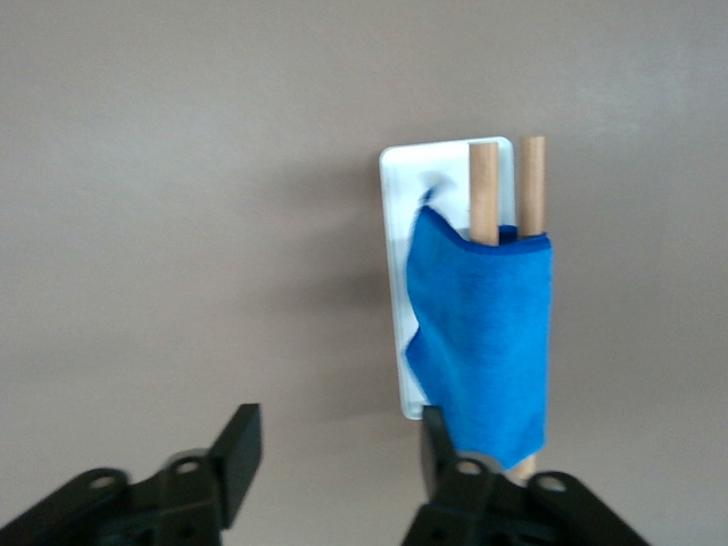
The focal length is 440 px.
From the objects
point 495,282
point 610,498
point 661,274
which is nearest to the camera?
point 495,282

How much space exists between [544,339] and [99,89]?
1.188 ft

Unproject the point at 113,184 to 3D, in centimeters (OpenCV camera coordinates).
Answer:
(-19.9, -7.3, 34.3)

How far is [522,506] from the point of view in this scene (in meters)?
0.106

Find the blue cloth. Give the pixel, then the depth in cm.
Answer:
(482, 342), 26.2 cm

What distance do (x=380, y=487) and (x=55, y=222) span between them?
37.4 centimetres

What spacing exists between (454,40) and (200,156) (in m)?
0.218

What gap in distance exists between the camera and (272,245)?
1.205 feet

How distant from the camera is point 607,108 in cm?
36.8

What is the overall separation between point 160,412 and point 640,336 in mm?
457

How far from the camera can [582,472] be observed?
459 mm

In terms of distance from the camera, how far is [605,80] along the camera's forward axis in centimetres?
36.2

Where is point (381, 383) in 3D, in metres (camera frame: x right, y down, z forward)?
(0.013, 0.098, 0.409)

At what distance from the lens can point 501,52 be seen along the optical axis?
1.143 ft

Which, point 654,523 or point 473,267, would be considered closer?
point 473,267

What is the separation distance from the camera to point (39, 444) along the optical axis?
0.389 metres

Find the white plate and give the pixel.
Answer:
[400, 283]

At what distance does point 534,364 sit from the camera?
10.80 inches

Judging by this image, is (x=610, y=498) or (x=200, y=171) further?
(x=610, y=498)
